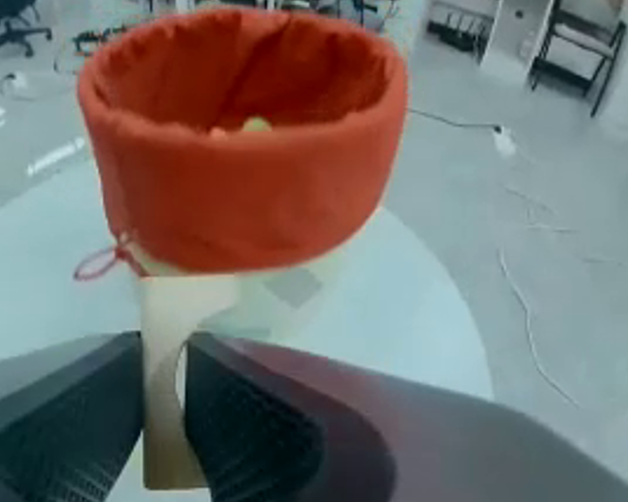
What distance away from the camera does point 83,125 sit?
130.8 centimetres

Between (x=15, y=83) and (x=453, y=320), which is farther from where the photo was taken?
(x=15, y=83)

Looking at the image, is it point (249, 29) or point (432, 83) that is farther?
point (432, 83)

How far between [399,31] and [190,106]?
2.674m

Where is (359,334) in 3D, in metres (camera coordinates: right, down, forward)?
(0.036, 0.063, 0.290)

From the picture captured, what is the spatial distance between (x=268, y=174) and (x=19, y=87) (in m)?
2.241

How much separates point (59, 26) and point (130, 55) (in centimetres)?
316.0

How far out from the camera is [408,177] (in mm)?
1458

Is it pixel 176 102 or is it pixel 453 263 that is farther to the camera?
pixel 453 263

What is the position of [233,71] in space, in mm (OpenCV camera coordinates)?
(-54, -134, 241)

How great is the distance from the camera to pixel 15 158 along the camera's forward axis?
3.590 feet

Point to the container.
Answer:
(242, 134)

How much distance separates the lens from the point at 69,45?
1.802 m

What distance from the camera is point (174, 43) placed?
0.664 feet

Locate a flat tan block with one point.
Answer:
(167, 374)

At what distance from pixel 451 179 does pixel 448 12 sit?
1.851m

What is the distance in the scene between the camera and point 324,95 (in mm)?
239

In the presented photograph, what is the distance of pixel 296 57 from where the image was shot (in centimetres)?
23.0

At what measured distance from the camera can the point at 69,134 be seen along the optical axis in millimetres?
1248
